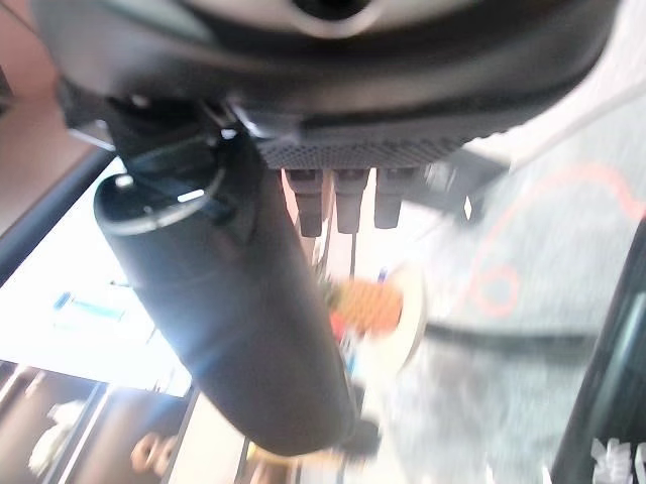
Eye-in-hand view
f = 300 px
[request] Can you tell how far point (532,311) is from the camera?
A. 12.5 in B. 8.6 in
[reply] A.
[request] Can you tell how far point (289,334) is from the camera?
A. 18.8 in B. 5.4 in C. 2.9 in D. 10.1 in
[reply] C.
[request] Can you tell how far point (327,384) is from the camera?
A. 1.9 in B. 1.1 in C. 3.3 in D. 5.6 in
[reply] C.
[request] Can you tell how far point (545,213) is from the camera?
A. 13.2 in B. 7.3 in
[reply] A.
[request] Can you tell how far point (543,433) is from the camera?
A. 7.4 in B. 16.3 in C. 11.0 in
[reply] C.
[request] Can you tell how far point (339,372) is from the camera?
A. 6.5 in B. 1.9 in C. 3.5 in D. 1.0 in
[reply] C.
